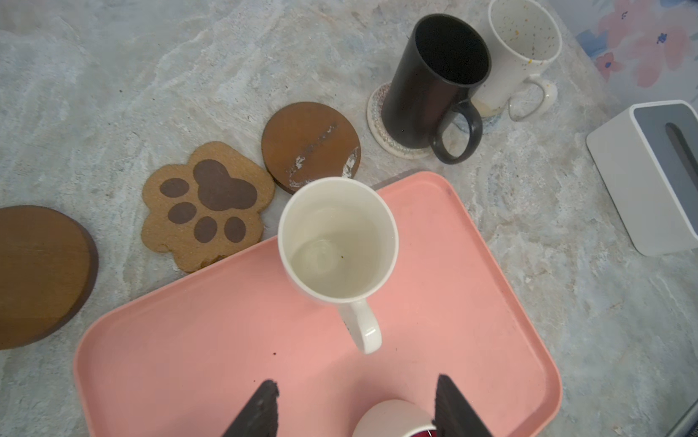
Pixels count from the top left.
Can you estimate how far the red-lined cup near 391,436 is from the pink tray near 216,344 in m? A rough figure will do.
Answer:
0.16 m
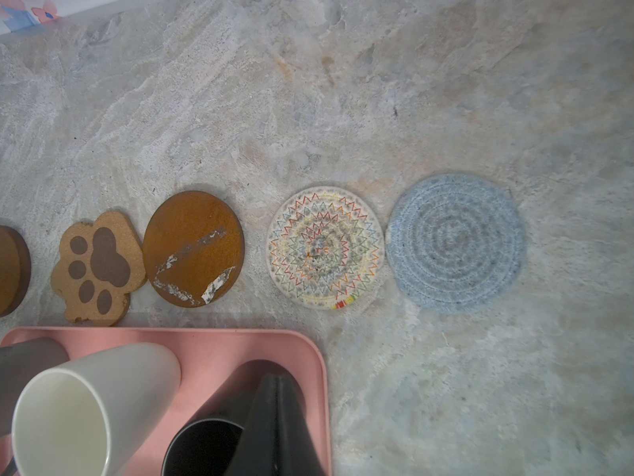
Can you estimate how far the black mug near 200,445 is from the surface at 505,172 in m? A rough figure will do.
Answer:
0.32 m
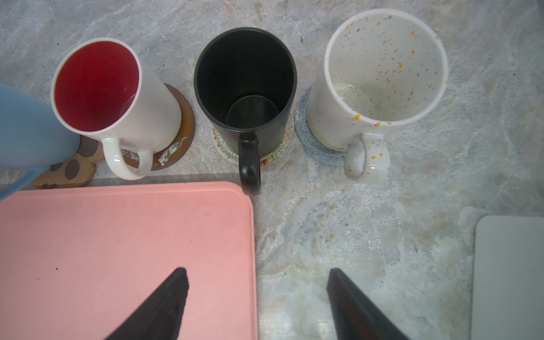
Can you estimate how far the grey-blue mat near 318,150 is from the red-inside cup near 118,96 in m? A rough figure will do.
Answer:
0.25 m
